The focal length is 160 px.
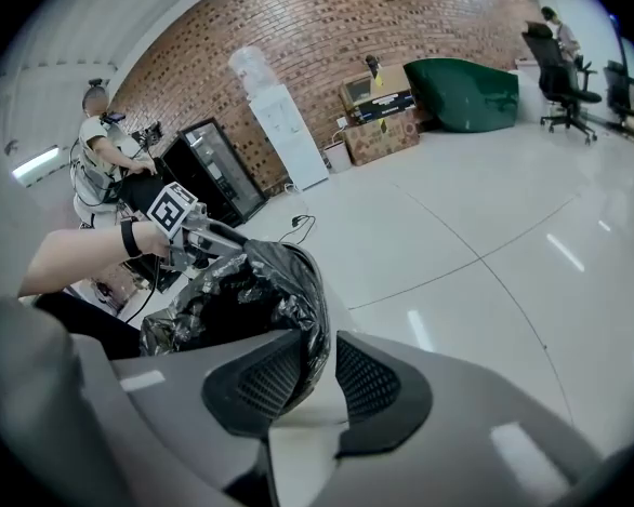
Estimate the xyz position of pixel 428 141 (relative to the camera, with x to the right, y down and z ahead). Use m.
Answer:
(0.997, -1.006, 1.104)

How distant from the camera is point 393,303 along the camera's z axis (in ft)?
1.282

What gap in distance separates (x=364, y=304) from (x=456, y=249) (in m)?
0.323

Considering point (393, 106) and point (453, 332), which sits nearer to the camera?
point (453, 332)

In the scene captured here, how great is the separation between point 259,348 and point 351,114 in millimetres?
1865

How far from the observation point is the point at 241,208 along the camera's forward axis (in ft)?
5.173

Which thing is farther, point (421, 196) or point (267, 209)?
point (267, 209)

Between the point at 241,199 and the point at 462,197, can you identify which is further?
the point at 241,199

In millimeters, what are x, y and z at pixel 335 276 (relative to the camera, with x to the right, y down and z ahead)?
(64, 77, 549)

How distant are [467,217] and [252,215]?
1.720 m

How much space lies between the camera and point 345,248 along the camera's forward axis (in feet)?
2.061

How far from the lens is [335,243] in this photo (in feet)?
2.209

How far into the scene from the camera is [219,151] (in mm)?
1304

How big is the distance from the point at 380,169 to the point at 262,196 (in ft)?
4.176

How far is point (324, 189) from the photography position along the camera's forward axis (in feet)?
3.963

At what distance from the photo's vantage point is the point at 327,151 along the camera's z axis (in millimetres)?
1283

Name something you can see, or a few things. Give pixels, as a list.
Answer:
- wastebasket (303, 412)
- black trash bag (299, 305)

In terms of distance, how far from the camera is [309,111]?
130.6 centimetres
